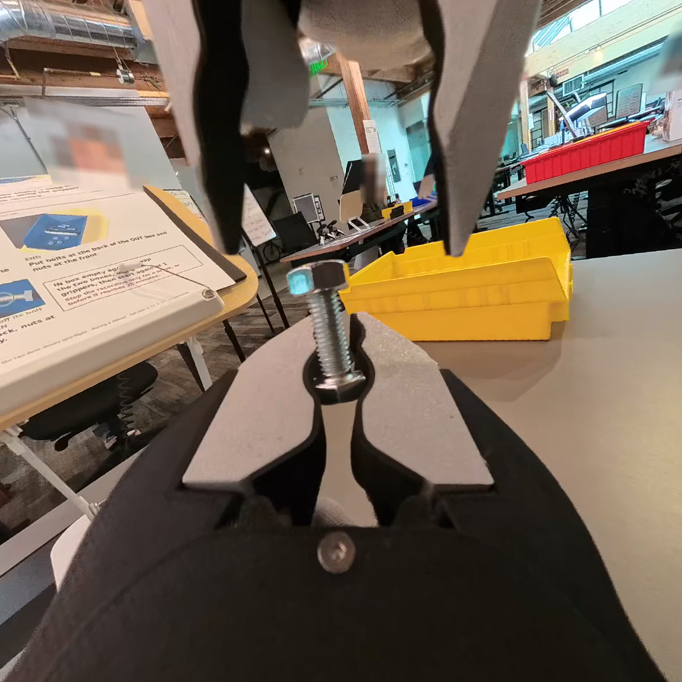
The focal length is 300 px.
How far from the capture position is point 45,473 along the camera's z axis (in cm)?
24.2

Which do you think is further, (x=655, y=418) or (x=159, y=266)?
(x=159, y=266)

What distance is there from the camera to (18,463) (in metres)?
2.26

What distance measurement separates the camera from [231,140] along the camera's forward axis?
3.40 inches

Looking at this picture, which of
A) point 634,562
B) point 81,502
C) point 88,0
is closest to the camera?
point 634,562

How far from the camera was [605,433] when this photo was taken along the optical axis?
8.99 inches

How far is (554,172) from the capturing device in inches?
53.93

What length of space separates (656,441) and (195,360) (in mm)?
398

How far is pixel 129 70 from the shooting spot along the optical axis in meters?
2.78

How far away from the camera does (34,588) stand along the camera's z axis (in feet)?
0.86

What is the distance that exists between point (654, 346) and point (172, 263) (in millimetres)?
487

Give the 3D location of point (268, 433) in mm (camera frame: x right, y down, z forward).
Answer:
(-18, 22, 73)

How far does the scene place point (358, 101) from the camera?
394.1 centimetres

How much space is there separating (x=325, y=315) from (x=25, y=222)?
376mm

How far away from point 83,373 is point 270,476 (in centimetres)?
23.7

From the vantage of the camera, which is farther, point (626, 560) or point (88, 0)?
point (88, 0)

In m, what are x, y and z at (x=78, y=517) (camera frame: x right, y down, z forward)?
(-0.291, 0.194, 0.331)

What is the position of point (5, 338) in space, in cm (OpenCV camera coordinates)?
(-24.9, -0.2, 22.2)

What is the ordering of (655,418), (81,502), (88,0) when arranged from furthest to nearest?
(88,0), (81,502), (655,418)

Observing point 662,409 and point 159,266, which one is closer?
point 662,409

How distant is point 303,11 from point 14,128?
16.130 ft

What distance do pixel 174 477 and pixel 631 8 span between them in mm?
8409

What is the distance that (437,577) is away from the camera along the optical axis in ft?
0.15
